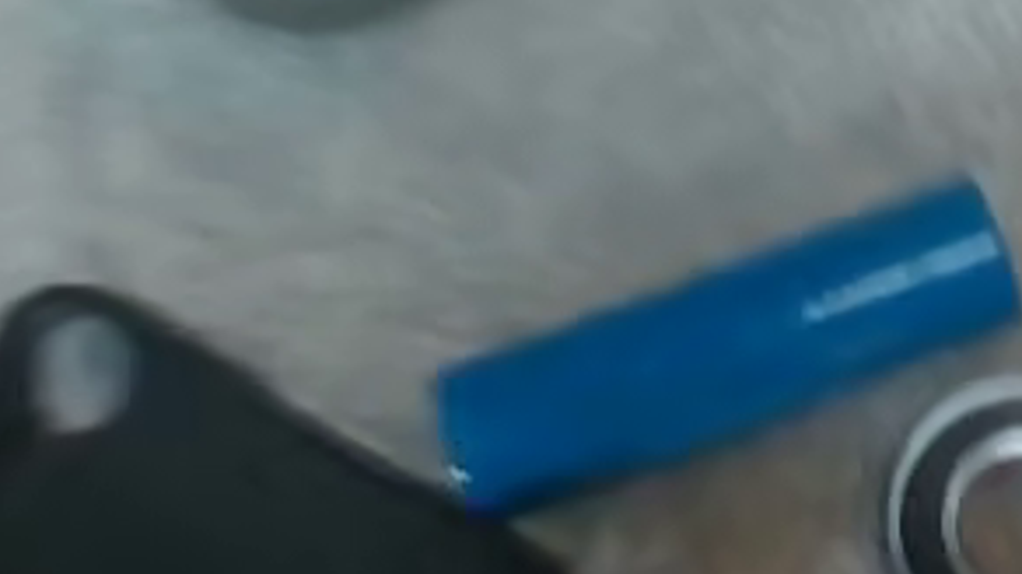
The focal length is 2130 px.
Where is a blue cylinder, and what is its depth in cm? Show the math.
Pixel: (663, 376)
Opposite edges: (449, 456), (1006, 249)
Size in the image = √((1006 - 449)² + (456 - 249)²) = 594 px
Real size ≈ 6.2 cm
Distance from the camera = focal length × real size / size in the image = 2130 × 6.2 / 594 = 22.2 cm
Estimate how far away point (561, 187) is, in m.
0.239
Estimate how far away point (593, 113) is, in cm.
24.0
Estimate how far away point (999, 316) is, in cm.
22.5
